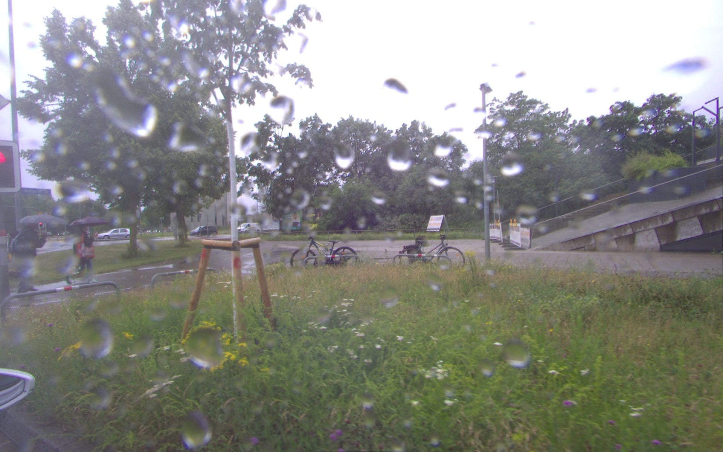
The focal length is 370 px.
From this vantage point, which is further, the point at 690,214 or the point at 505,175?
the point at 505,175

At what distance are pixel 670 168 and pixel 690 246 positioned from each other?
14.0 feet

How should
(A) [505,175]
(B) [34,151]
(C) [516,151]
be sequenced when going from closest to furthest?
(B) [34,151]
(A) [505,175]
(C) [516,151]

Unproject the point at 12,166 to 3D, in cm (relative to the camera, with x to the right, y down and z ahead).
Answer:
(-704, -129, 744)

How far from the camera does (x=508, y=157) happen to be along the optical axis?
43.5 meters

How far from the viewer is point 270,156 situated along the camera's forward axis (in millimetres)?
49507

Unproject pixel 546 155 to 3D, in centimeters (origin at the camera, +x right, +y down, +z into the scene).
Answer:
(1905, -764, 3814)

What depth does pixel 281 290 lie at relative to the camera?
21.5 feet

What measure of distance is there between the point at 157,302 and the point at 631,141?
1874 inches

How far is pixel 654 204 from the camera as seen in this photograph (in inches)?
530

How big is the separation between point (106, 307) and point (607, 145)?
40.5m

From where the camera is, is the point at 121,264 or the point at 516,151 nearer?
the point at 121,264

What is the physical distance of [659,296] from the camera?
5040mm

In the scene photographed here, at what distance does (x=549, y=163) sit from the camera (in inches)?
1532

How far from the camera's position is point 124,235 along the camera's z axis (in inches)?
1948

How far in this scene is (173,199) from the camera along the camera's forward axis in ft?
87.7

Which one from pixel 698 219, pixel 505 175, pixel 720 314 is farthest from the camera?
pixel 505 175

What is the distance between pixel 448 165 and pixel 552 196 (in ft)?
44.0

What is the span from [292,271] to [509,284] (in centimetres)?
508

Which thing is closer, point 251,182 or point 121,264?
point 121,264

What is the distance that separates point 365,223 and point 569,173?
72.1 ft

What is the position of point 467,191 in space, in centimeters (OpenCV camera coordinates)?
(1232, -461, 4300)

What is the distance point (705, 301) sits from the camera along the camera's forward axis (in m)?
4.84
